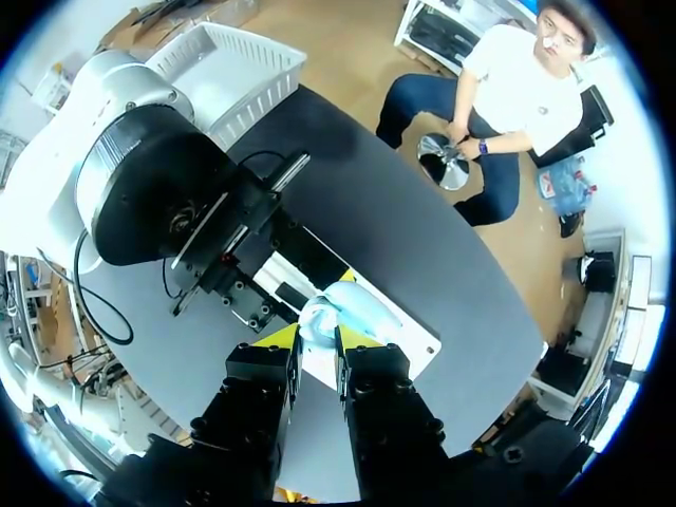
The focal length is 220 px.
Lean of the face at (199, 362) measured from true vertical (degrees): 90 deg
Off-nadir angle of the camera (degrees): 6 deg
